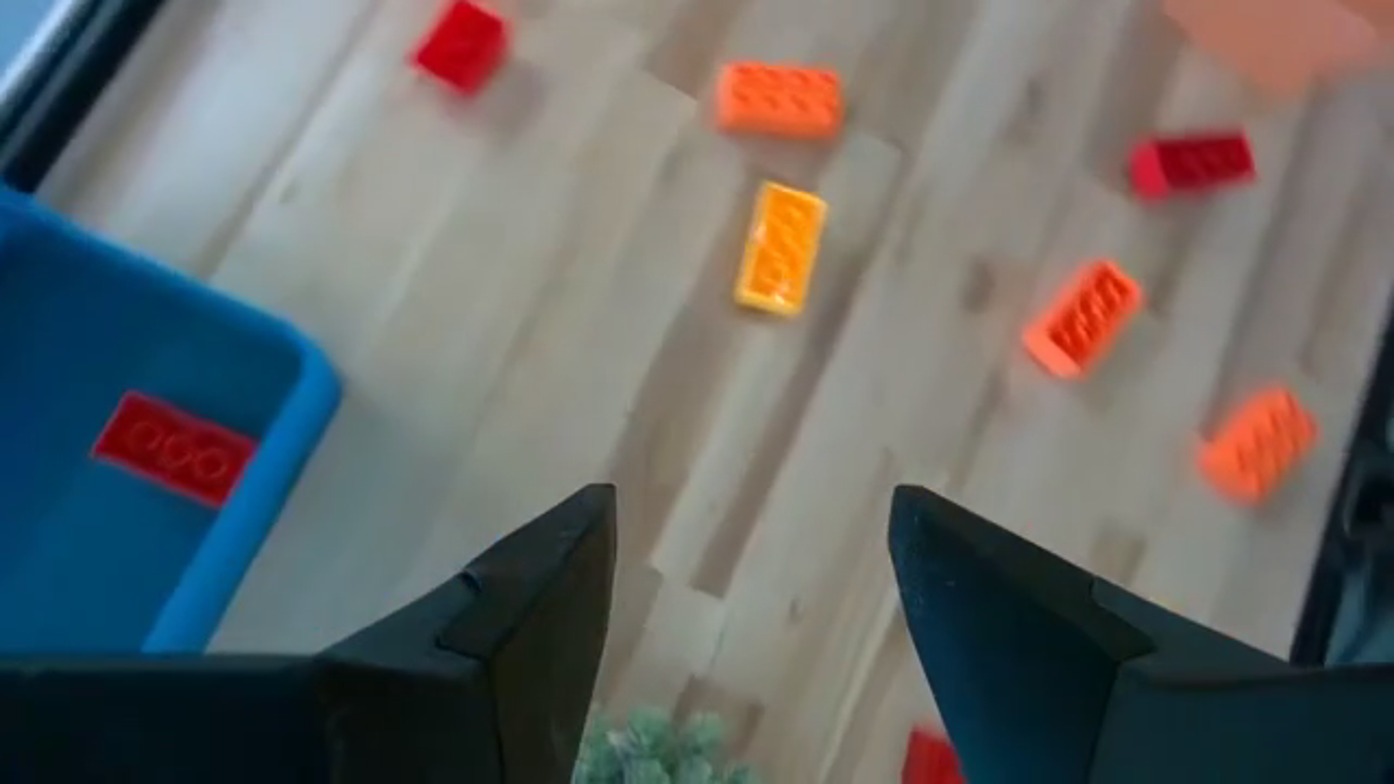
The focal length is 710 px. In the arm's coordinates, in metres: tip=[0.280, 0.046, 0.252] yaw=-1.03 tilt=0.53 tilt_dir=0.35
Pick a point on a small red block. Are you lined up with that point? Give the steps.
Small red block: pixel (186, 454)
Spot straight below the gripper: (666, 519)
Gap right in the image: about -0.226 m
Gap up in the image: about 0.030 m
Image right, in the arm's axes = (cos(yaw), sin(yaw)) = (cos(-1.03), sin(-1.03)) = (0.515, -0.857)
Image up, in the arm's axes = (-sin(yaw), cos(yaw)) = (0.857, 0.515)
Move = gap right * image right + gap up * image up = -0.226 * (0.515, -0.857) + 0.030 * (0.857, 0.515) = (-0.091, 0.209) m
Target = tip + move = (0.280, 0.046) + (-0.091, 0.209) = (0.189, 0.255) m
Length of the move = sqrt((-0.091)^2 + 0.209^2) = 0.228 m
Lined up (within 0.02 m)? 0.228 >= 0.02, so no
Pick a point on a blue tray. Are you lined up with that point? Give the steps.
Blue tray: pixel (123, 556)
Spot straight below the gripper: (666, 519)
Gap right in the image: about -0.262 m
Gap up in the image: about -0.019 m
Image right, in the arm's axes = (cos(yaw), sin(yaw)) = (cos(-1.03), sin(-1.03)) = (0.515, -0.857)
Image up, in the arm's axes = (-sin(yaw), cos(yaw)) = (0.857, 0.515)
Move = gap right * image right + gap up * image up = -0.262 * (0.515, -0.857) + (-0.019) * (0.857, 0.515) = (-0.151, 0.215) m
Target = tip + move = (0.280, 0.046) + (-0.151, 0.215) = (0.129, 0.261) m
Length of the move = sqrt((-0.151)^2 + 0.215^2) = 0.263 m
Lined up (within 0.02 m)? 0.263 >= 0.02, so no
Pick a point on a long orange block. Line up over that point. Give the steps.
Long orange block: pixel (1068, 338)
Spot straight below the gripper: (666, 519)
Gap right in the image: about 0.223 m
Gap up in the image: about 0.099 m
Image right, in the arm's axes = (cos(yaw), sin(yaw)) = (cos(-1.03), sin(-1.03)) = (0.515, -0.857)
Image up, in the arm's axes = (-sin(yaw), cos(yaw)) = (0.857, 0.515)
Move = gap right * image right + gap up * image up = 0.223 * (0.515, -0.857) + 0.099 * (0.857, 0.515) = (0.200, -0.140) m
Target = tip + move = (0.280, 0.046) + (0.200, -0.140) = (0.480, -0.094) m
Length of the move = sqrt(0.200^2 + (-0.140)^2) = 0.244 m
Lined up before moving (within 0.02 m)? 0.244 >= 0.02, so no
